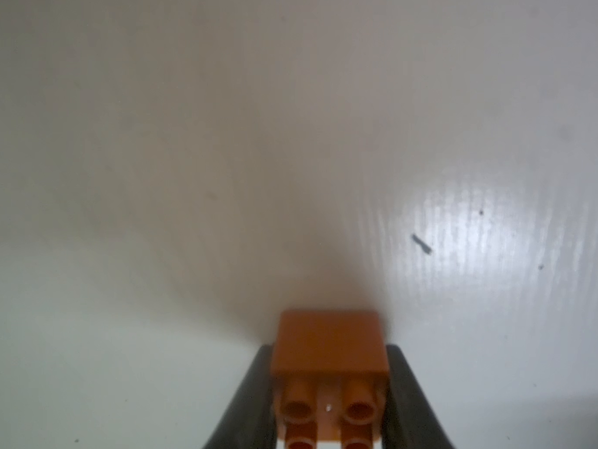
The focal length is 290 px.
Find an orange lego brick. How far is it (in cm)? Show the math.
Location: (329, 366)
Edges: (273, 383), (387, 383)
Span in the image = 387 - 273 = 114 px
Physical span ≈ 3.0 cm
Distance = focal length · physical span / span in the image = 290 · 3.0 / 114 = 7.6 cm
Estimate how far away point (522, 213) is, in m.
0.074
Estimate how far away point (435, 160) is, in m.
0.069
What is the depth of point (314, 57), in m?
0.060
